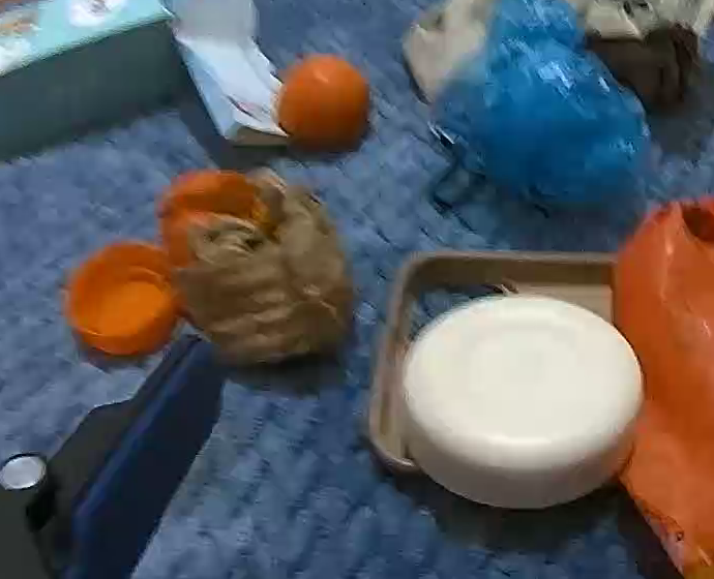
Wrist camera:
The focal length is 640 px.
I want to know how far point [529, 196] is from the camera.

21.8 centimeters

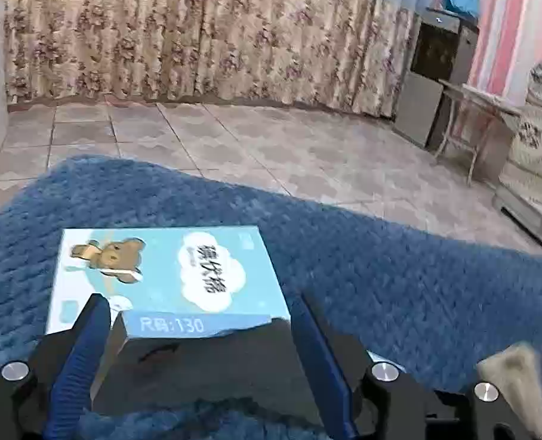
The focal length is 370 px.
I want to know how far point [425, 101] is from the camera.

251.1 centimeters

